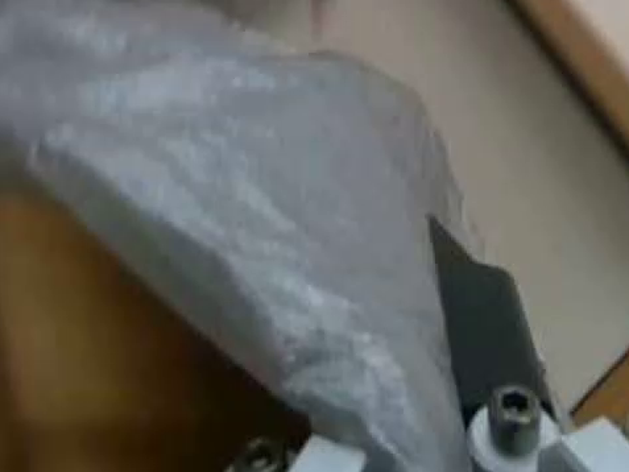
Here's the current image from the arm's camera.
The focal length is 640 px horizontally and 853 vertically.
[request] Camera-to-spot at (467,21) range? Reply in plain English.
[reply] Estimated at 0.275 metres.
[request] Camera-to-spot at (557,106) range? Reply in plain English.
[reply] Estimated at 0.246 metres.
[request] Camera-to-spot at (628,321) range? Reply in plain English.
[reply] Estimated at 0.223 metres.
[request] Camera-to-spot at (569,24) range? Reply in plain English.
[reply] Estimated at 0.233 metres.
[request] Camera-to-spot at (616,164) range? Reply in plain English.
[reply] Estimated at 0.230 metres.
